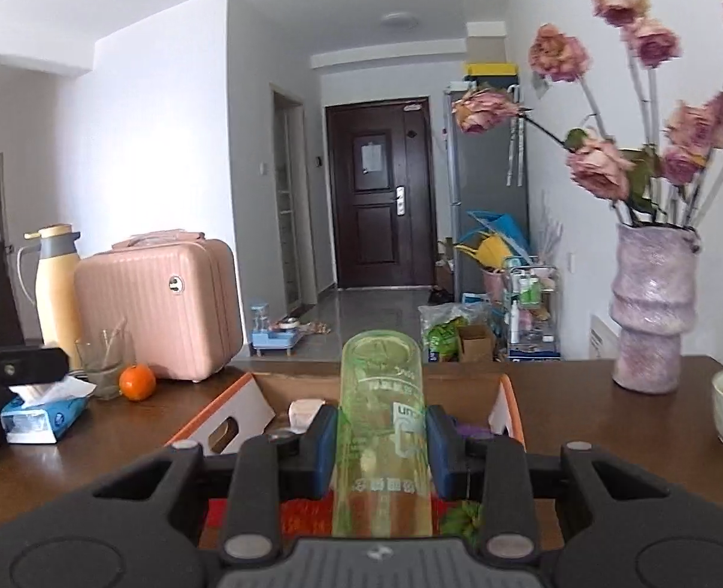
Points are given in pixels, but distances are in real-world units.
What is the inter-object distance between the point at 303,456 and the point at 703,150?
52.9 cm

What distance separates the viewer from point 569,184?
5.907 ft

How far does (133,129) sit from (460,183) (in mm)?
2472

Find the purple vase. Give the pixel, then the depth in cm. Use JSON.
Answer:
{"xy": [653, 315], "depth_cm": 50.8}

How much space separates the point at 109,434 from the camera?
543 mm

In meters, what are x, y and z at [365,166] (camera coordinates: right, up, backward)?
(0.039, 1.413, -4.837)

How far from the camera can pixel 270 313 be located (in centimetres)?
352.8

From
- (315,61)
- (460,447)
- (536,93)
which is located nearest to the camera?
(460,447)

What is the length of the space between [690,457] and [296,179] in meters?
4.23

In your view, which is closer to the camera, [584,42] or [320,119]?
[584,42]

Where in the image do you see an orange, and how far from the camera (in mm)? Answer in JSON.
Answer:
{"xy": [136, 383], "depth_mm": 646}

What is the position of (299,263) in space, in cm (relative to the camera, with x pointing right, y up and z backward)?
(-60.6, 30.0, -435.5)

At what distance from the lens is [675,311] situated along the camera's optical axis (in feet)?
1.62

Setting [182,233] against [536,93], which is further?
[536,93]

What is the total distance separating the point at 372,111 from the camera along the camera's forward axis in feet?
15.36

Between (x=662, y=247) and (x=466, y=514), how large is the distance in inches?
17.16

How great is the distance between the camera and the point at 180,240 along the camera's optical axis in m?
0.71

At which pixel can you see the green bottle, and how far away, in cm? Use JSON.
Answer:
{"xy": [381, 418], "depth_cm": 12.3}

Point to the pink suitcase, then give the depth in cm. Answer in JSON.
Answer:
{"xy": [165, 306], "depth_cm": 68.6}

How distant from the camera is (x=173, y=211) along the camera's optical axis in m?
2.96

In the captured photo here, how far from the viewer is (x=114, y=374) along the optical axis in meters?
0.67
